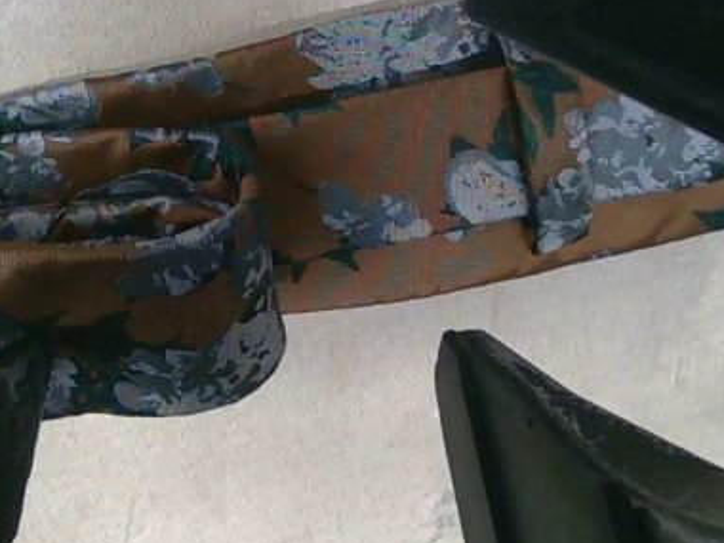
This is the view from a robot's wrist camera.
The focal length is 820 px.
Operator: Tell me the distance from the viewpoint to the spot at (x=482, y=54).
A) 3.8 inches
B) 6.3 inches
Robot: B
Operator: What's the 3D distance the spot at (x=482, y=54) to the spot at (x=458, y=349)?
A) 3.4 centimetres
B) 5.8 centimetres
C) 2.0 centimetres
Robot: B
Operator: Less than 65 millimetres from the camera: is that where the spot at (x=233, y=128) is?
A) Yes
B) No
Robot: B
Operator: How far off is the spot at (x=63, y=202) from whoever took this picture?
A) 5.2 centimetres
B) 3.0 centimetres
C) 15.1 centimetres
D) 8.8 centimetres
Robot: C
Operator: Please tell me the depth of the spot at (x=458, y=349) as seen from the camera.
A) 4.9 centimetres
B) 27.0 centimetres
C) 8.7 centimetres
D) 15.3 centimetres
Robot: D
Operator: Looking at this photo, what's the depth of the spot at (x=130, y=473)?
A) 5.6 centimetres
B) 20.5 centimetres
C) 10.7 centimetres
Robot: B
